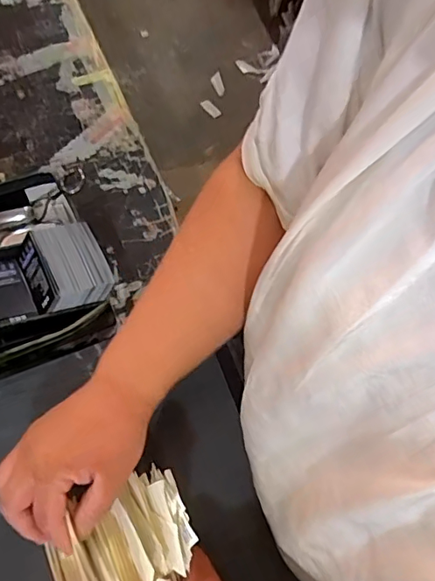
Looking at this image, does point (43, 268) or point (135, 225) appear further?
point (135, 225)

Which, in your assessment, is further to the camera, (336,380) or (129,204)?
(129,204)

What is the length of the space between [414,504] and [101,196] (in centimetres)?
55.6

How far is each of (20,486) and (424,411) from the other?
0.300 m

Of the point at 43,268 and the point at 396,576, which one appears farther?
the point at 43,268

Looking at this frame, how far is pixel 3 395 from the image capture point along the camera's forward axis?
50.6 centimetres

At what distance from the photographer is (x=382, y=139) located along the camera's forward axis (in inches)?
8.70

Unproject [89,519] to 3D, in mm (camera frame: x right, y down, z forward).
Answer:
(-99, 178, 380)

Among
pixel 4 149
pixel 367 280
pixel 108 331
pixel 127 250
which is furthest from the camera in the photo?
pixel 4 149

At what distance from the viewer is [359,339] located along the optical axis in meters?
0.238

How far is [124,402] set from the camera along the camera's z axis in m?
0.384

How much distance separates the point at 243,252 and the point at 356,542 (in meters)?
0.213

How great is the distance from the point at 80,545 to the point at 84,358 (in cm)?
19.9

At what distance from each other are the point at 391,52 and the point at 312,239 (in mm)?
89

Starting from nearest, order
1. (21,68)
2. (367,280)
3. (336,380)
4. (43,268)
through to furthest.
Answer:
(367,280)
(336,380)
(43,268)
(21,68)

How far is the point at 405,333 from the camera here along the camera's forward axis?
22.0cm

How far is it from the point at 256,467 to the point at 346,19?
0.319m

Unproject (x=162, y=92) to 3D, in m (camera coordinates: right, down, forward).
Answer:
(-0.213, -0.763, 2.007)

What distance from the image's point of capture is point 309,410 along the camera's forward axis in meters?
0.288

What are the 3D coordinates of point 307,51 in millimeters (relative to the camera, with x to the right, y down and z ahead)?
(50, -132, 288)

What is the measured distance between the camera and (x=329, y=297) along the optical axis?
0.821ft

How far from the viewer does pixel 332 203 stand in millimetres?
247

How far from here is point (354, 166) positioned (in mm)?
235
